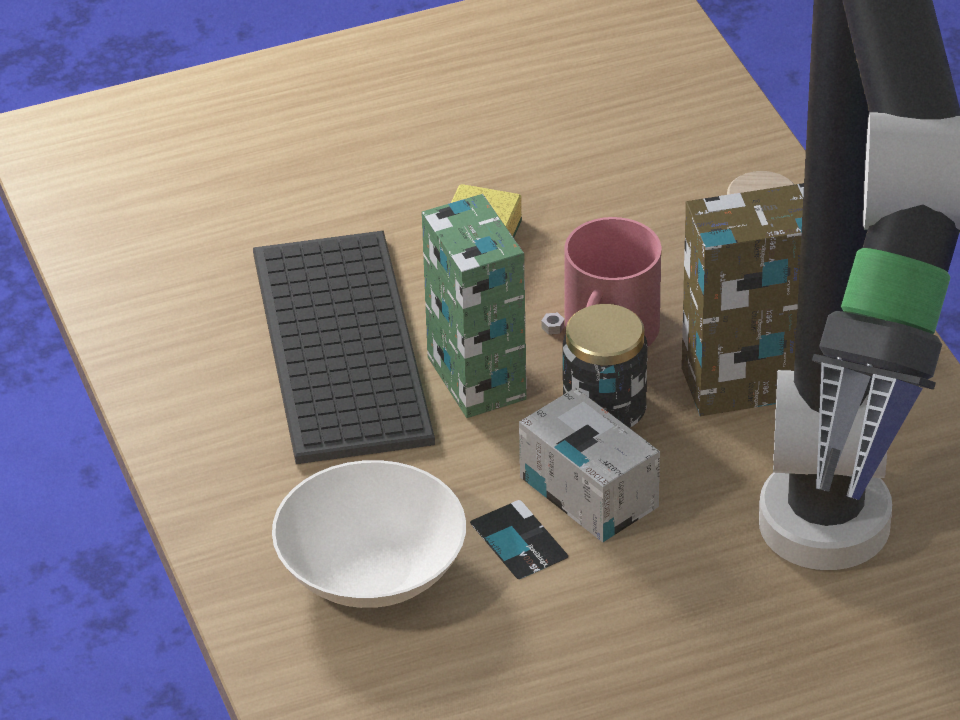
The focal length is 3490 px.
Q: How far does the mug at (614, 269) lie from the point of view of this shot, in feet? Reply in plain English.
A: From the lens, the mug at (614, 269) is about 11.0 feet away.
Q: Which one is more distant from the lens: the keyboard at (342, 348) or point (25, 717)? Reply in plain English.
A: Comparing the keyboard at (342, 348) with point (25, 717), the object at greater depth is point (25, 717).
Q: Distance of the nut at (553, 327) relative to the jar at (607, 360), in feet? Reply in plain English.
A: Taking depth into account, the jar at (607, 360) and the nut at (553, 327) are 0.6 feet apart.
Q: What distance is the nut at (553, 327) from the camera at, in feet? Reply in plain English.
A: Seen from the camera, the nut at (553, 327) lies at a depth of 10.9 feet.
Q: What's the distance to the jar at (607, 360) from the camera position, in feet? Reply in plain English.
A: The camera sees the jar at (607, 360) at a depth of 10.4 feet.
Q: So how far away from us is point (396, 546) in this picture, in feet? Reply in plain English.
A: From where the picture was taken, point (396, 546) is about 10.2 feet away.
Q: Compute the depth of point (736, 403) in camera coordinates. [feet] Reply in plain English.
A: Point (736, 403) has a depth from the camera of 10.6 feet.
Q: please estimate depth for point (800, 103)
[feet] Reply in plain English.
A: From where the picture was taken, point (800, 103) is about 15.3 feet away.
